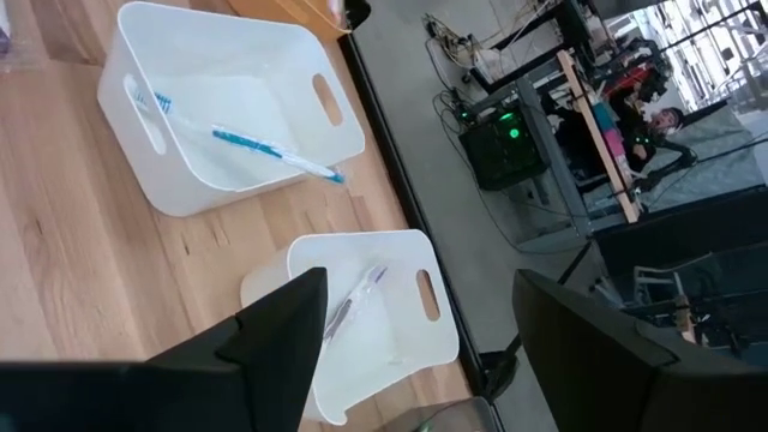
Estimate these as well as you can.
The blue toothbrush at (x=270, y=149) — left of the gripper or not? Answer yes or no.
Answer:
yes
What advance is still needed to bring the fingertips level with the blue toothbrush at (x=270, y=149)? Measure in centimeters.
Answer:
24.7
